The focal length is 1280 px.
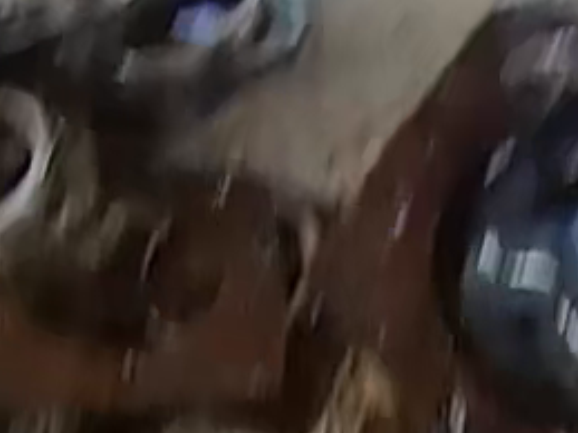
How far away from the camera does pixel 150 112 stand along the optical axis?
0.72m

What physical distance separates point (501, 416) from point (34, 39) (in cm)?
38.1

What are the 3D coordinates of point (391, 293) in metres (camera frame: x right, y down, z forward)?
(0.034, 0.025, 0.417)

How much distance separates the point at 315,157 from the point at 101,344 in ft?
0.68

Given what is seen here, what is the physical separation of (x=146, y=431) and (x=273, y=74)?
0.710ft

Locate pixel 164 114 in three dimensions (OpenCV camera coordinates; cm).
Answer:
(-6.9, -5.6, 71.6)

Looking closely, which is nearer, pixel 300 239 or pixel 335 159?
pixel 300 239

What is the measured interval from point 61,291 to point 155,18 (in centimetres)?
22.3

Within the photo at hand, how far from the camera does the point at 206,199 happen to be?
0.69m

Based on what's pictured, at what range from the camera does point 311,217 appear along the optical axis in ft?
2.20

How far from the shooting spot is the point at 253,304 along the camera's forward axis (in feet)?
2.05

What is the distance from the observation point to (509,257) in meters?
0.38

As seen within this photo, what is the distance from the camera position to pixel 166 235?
70.9cm

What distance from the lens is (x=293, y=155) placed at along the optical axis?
2.506 ft

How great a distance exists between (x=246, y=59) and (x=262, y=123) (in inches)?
1.75

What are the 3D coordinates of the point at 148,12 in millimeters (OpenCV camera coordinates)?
(-85, -124, 793)

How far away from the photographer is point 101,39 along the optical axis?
2.303 feet

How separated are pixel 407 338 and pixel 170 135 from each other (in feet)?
1.07

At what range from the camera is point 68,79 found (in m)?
0.70
